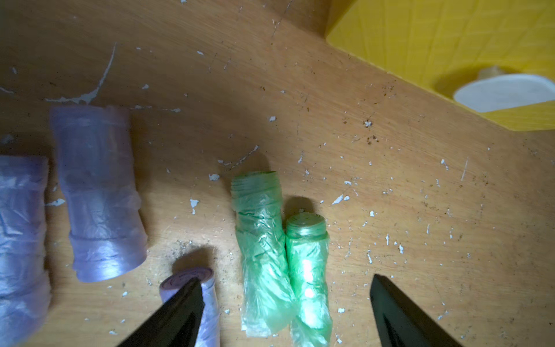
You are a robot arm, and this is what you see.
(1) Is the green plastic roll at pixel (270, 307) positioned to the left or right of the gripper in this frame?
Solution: left
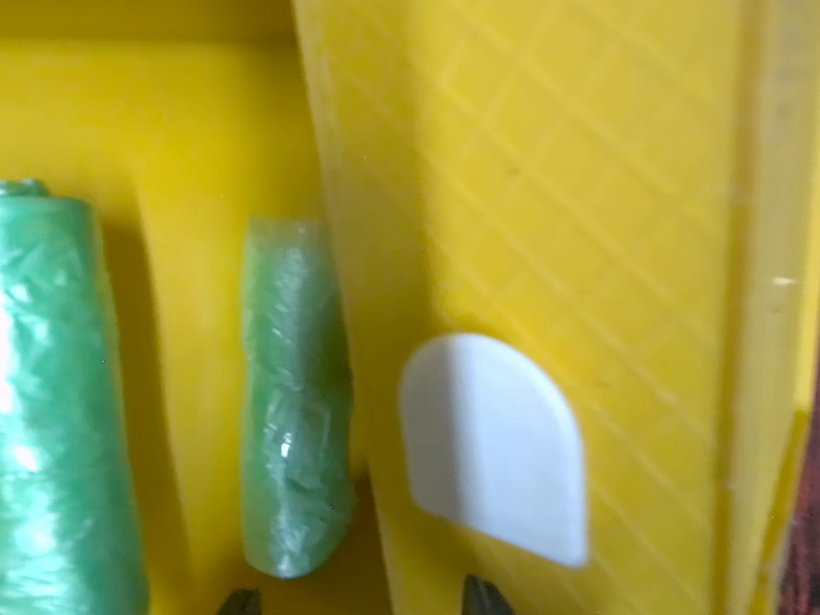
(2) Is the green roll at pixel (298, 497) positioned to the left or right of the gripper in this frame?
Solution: left
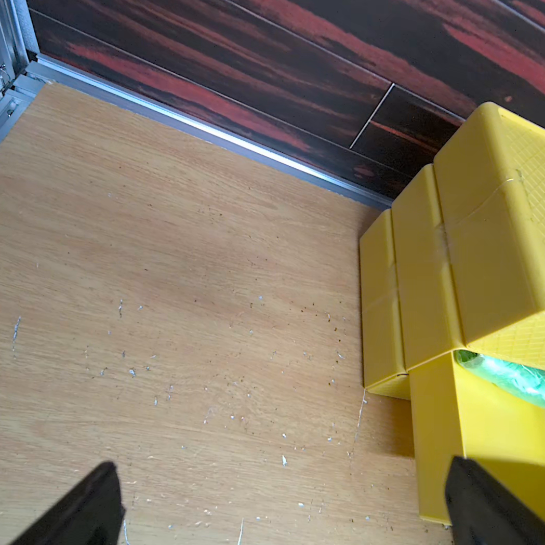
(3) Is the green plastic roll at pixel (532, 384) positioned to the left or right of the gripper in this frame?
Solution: right
